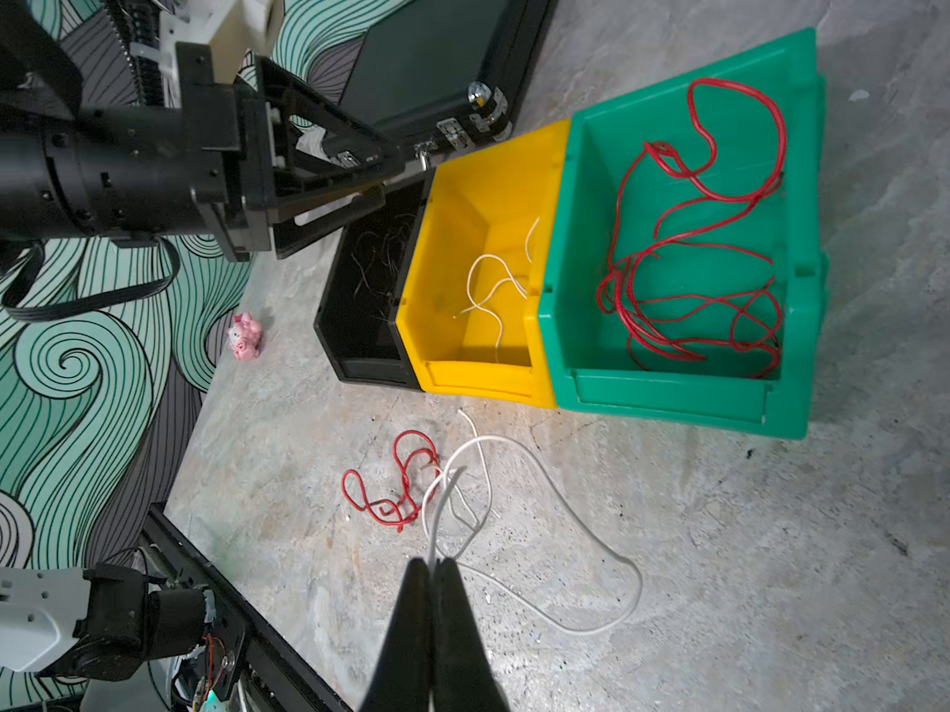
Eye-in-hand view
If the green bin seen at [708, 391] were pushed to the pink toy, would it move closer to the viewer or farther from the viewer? farther
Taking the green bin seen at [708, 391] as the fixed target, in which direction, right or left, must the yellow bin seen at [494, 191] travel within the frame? right
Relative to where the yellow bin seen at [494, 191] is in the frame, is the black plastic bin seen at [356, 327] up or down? down
